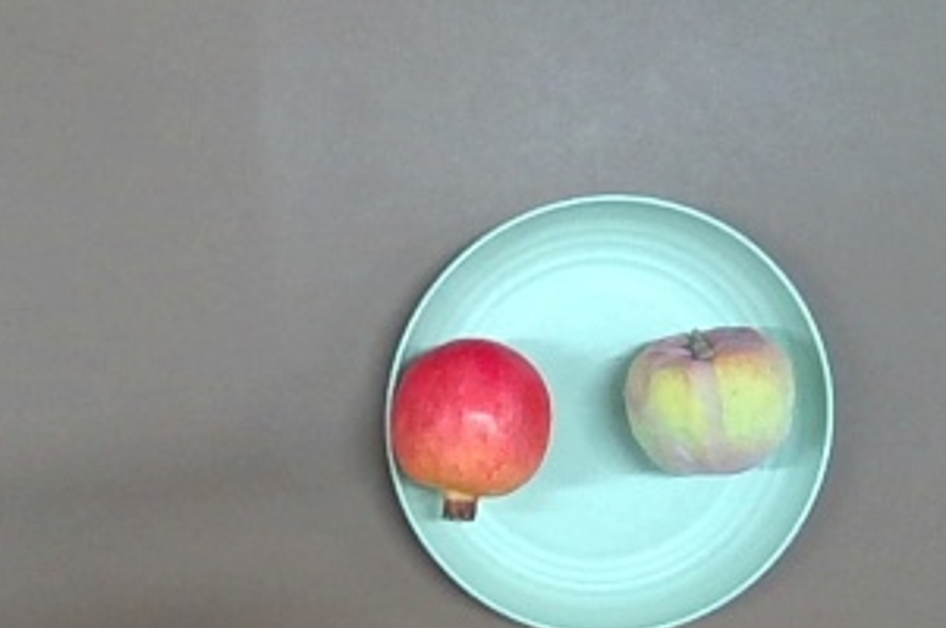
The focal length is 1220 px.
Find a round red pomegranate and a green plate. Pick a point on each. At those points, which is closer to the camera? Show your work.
Round red pomegranate: pixel (473, 406), depth ≈ 56.2 cm
Green plate: pixel (605, 547), depth ≈ 64.1 cm
Compare the depths: 56.2 < 64.1
Answer: round red pomegranate
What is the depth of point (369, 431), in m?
0.644
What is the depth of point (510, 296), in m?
0.627
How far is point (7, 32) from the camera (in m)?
0.621
